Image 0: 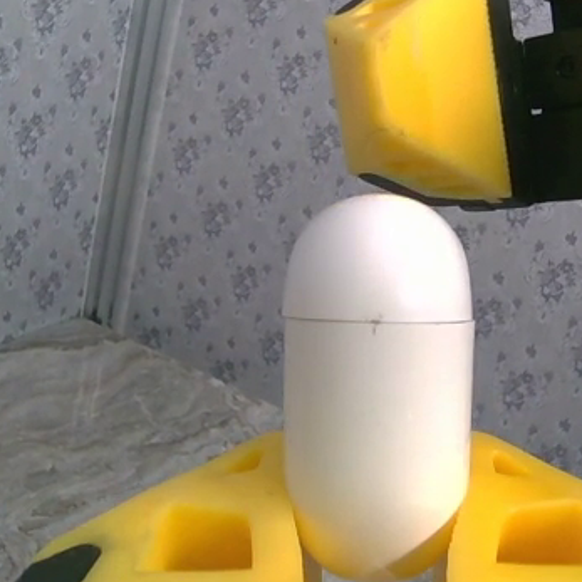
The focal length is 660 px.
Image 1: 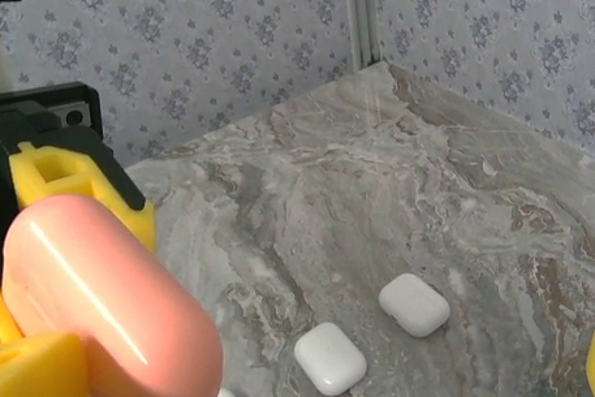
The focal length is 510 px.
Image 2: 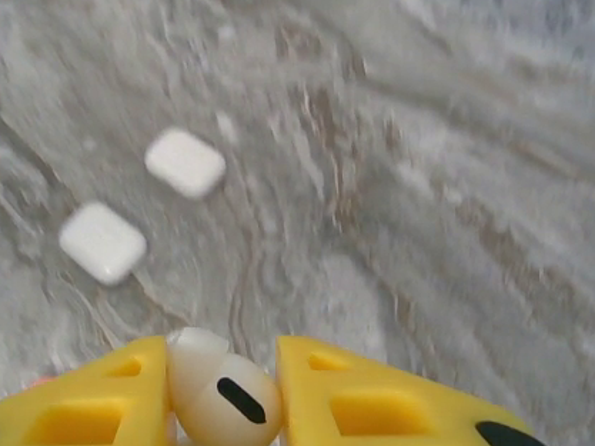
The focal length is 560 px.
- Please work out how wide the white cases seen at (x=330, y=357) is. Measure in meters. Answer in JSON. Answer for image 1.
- {"estimate_m": 0.044}
